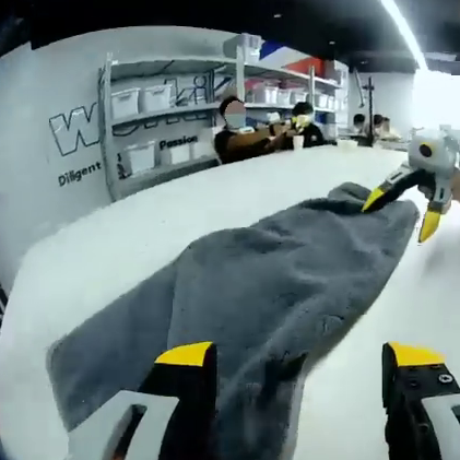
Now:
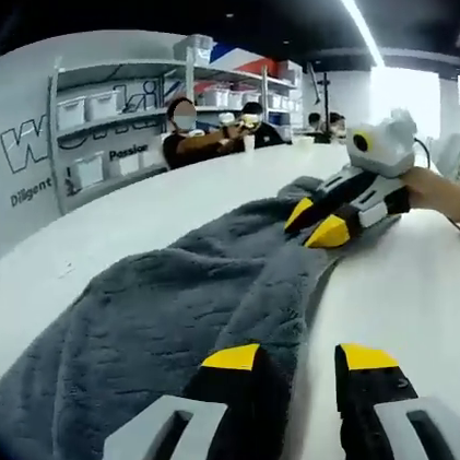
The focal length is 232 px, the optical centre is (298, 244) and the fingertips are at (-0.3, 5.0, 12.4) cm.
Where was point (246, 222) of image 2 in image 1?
[311, 214]
